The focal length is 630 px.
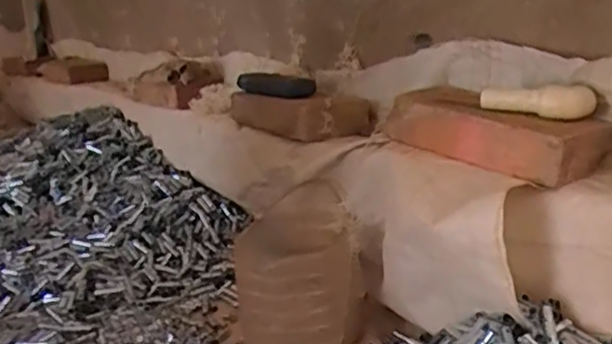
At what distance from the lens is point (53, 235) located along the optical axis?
1.20 metres

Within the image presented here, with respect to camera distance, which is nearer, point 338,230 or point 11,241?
point 338,230

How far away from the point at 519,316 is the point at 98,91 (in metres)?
1.26

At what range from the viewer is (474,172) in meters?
0.69

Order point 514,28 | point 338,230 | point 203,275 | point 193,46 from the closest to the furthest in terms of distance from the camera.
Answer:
point 514,28, point 338,230, point 203,275, point 193,46

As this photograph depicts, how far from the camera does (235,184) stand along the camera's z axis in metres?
1.16

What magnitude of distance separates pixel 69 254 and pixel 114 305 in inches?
8.82

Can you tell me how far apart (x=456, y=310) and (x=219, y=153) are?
590mm

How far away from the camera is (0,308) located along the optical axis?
0.98m

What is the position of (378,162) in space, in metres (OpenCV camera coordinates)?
(0.092, -0.012, 0.805)

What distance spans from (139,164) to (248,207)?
31.1 centimetres

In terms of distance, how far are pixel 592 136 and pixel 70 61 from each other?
1604 mm

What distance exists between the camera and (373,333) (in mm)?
879

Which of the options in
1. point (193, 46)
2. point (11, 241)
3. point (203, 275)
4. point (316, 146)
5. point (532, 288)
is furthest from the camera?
point (193, 46)

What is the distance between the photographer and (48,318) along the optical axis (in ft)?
3.10

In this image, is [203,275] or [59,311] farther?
[203,275]

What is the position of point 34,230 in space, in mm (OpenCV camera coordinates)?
(-526, 113, 1222)

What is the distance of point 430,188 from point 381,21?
33.6cm

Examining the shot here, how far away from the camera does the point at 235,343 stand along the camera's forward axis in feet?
2.96

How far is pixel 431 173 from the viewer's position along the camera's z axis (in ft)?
2.32

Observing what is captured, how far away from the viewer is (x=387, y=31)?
0.93 meters

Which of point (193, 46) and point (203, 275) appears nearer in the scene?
point (203, 275)

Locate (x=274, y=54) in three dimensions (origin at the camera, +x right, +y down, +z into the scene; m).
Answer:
(-0.058, -0.219, 1.173)
